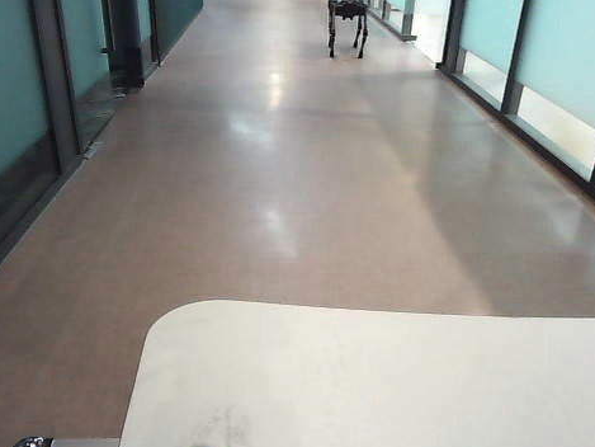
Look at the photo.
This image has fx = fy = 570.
Seen from the camera, of point [472, 145] and point [431, 245] the further one is point [472, 145].
The depth of point [500, 118] exceeds that of point [42, 85] by 3ft.
Relative to the camera, point [256, 200] sits at a depth of 9ft.
Looking at point [397, 235] and point [415, 342], what sits nearer the lens is point [415, 342].
